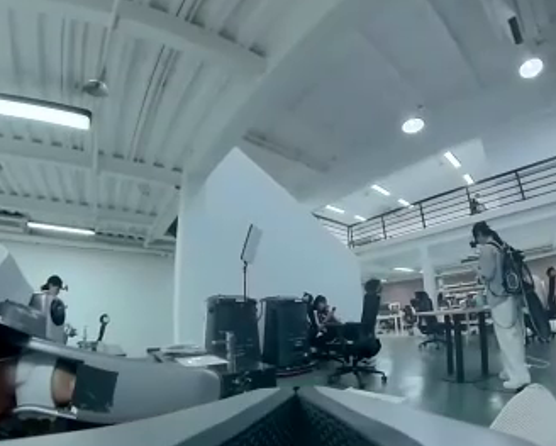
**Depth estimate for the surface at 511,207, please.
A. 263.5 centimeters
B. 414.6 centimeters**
B. 414.6 centimeters

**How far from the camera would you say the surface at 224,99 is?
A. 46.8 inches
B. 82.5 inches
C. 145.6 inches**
B. 82.5 inches

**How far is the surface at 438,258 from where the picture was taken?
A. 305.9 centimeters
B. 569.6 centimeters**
B. 569.6 centimeters

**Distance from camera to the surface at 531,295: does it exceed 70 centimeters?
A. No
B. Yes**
B. Yes

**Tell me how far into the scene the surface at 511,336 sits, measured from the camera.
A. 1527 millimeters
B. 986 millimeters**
A. 1527 millimeters

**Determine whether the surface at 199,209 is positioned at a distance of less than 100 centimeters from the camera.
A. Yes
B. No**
B. No

